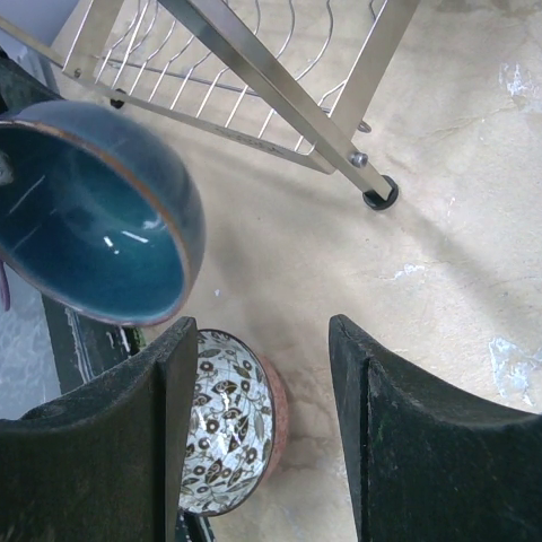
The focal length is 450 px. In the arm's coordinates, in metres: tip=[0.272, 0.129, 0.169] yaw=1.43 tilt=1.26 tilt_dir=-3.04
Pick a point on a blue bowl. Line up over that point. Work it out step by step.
Blue bowl: pixel (96, 223)
Going straight down, the gripper lands at: (415, 360)
Gap right in the image ≈ -0.139 m
Gap up in the image ≈ 0.079 m
Image right, in the arm's axes = (cos(yaw), sin(yaw)) = (cos(1.43), sin(1.43)) = (0.140, 0.990)
Image up, in the arm's axes = (-sin(yaw), cos(yaw)) = (-0.990, 0.140)
Move = gap right × image right + gap up × image up = -0.139 × (0.140, 0.990) + 0.079 × (-0.990, 0.140) = (-0.098, -0.127) m
New position = tip + move = (0.272, 0.129) + (-0.098, -0.127) = (0.174, 0.002) m
Distance to move = √((-0.098)² + (-0.127)²) = 0.160 m
Lined up already (within 0.02 m)? 0.160 ≥ 0.02, so no
